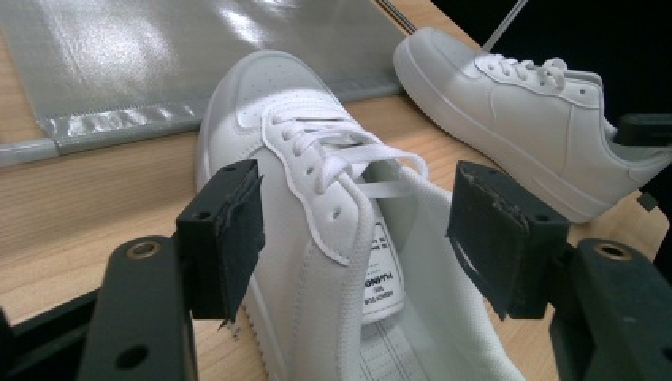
(1) Which one is deeper in the image, the spot at (271,75) or the spot at (620,175)?
(A) the spot at (620,175)
(B) the spot at (271,75)
Solution: (A) the spot at (620,175)
(2) depth of the spot at (238,143)
(A) 18.6 centimetres
(B) 50.1 centimetres
(C) 30.5 centimetres
(D) 82.1 centimetres
Solution: (A) 18.6 centimetres
(3) what depth is the spot at (614,130) at
(A) 21.1 centimetres
(B) 45.2 centimetres
(C) 14.5 centimetres
(D) 30.9 centimetres
Solution: (D) 30.9 centimetres
(4) how far away is the spot at (271,75) from the spot at (620,175)
(A) 15.4 centimetres
(B) 32.5 centimetres
(C) 68.8 centimetres
Solution: (B) 32.5 centimetres
